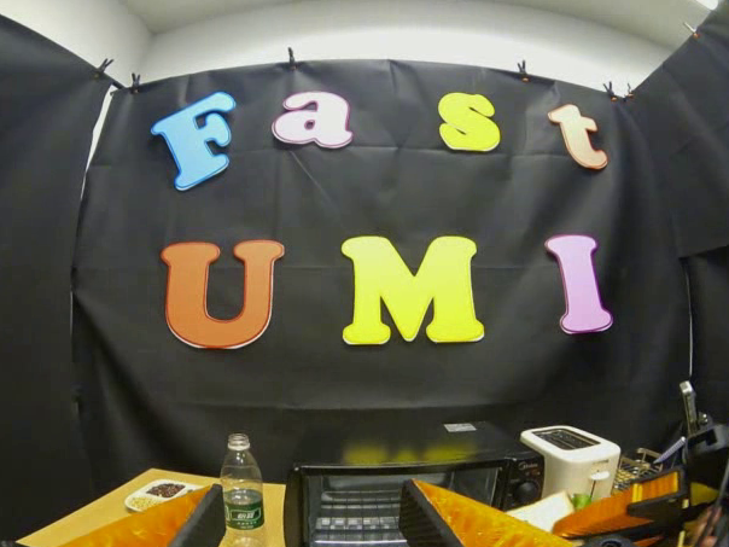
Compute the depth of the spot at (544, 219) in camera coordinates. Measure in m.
From the viewpoint of this photo, the spot at (544, 219) is 0.987 m away.
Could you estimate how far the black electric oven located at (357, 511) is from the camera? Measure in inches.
The distance between the lens and the black electric oven located at (357, 511) is 18.4 in.
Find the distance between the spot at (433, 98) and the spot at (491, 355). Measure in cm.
In the real scene, the spot at (433, 98) and the spot at (491, 355) are separated by 87.6 cm, point to point.
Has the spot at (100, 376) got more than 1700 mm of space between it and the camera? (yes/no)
No.
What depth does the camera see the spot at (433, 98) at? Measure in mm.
Along the camera's viewing axis, the spot at (433, 98) is 1095 mm out.
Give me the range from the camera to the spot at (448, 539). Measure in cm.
Measured from the camera, the spot at (448, 539) is 8.7 cm away.
